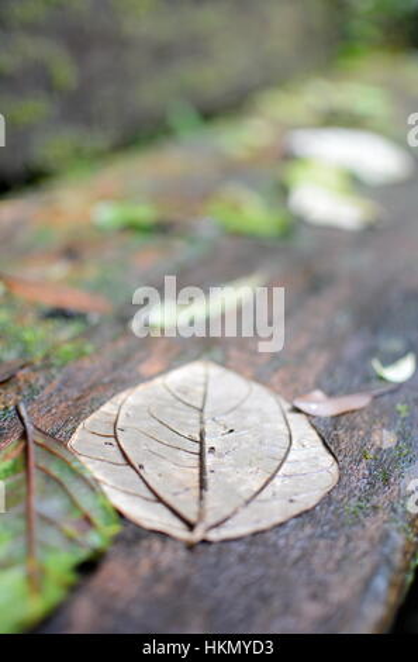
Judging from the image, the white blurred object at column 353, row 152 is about seven centimetres long.
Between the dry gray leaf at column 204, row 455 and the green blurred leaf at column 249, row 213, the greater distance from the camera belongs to the green blurred leaf.
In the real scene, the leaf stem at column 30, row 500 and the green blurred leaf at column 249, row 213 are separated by twenty centimetres, point to point.
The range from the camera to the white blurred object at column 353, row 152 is fifty centimetres.
